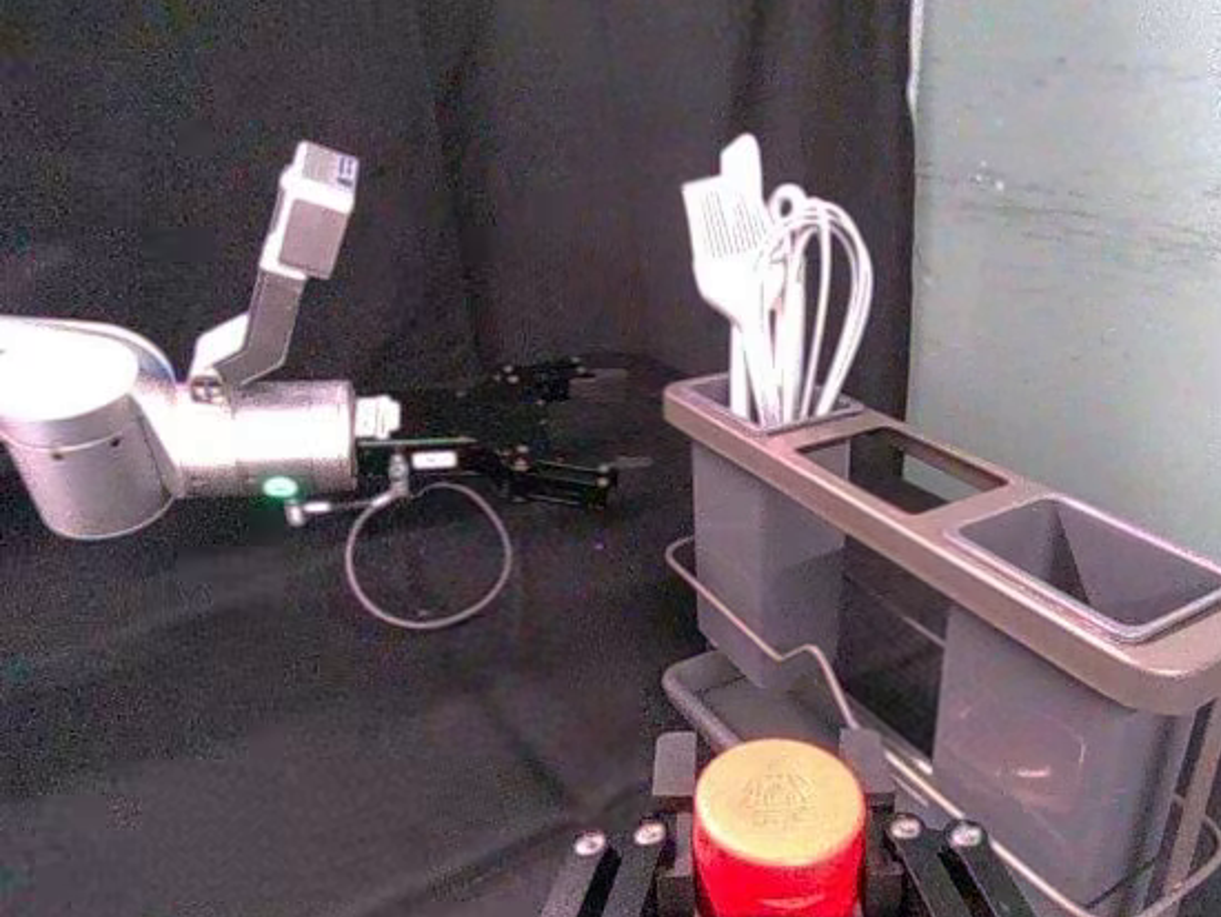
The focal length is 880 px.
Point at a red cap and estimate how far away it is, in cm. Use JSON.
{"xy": [782, 811], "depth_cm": 13.0}
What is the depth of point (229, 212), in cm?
75.8
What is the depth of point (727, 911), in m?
0.128
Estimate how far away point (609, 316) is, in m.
0.955
